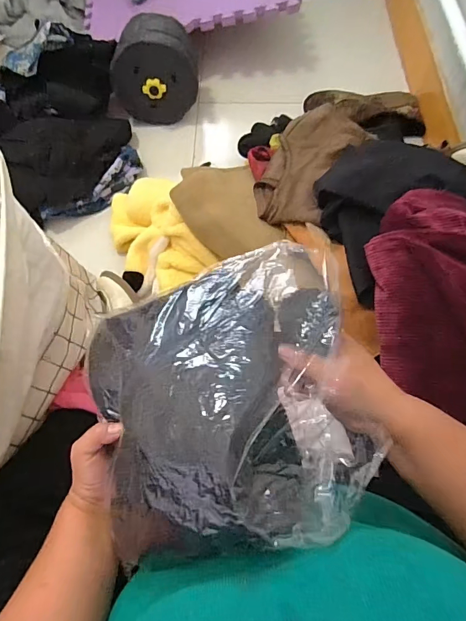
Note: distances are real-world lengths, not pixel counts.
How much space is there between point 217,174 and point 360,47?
0.797 meters

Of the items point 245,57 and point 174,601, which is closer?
point 174,601

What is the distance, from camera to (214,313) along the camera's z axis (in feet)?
1.276

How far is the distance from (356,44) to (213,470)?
4.507 feet

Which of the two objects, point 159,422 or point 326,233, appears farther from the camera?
point 326,233

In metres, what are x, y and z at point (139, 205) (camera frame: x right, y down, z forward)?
(-0.210, -0.236, 0.914)

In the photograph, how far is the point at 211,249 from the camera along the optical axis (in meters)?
0.770

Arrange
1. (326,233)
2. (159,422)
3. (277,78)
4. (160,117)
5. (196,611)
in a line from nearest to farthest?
(196,611) < (159,422) < (326,233) < (160,117) < (277,78)

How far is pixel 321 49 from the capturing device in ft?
4.063

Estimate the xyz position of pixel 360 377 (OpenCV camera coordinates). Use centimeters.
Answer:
(11.8, 6.2, 37.7)

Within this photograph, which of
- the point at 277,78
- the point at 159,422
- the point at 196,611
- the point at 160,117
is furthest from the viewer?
the point at 277,78

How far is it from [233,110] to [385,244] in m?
0.789

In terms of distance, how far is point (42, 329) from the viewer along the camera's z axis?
54.8cm

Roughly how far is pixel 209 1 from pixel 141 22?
274 mm

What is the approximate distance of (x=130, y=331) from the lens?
1.340 feet

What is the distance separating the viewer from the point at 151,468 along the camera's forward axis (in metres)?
0.339

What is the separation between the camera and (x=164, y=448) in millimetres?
332

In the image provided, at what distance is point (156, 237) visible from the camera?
851mm

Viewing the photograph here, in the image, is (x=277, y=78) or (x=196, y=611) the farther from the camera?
(x=277, y=78)

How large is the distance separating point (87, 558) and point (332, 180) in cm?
63.5

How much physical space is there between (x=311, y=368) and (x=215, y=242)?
0.427 metres

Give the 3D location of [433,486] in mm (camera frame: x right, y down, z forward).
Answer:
(173, 152, 350)

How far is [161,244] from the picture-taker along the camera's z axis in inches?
33.36
